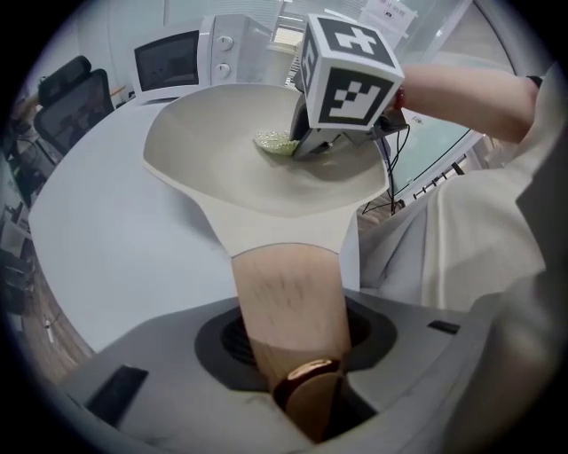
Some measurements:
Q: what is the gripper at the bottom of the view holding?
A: it's holding the wooden-looking handle of a cream-colored pan.
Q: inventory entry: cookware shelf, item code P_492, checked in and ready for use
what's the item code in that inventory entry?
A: P_492
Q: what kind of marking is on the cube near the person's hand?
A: it has black and white blocky square patterns, like fiducial markers.
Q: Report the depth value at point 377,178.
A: 14.0 centimeters
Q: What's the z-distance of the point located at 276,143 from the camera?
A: 20.8 centimeters
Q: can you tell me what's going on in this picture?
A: a fisheye view shows a light-colored pan with a wooden handle held over a white table, while a person uses another gripper with a marker cube to hold something green in the pan, with a microwave in the background.
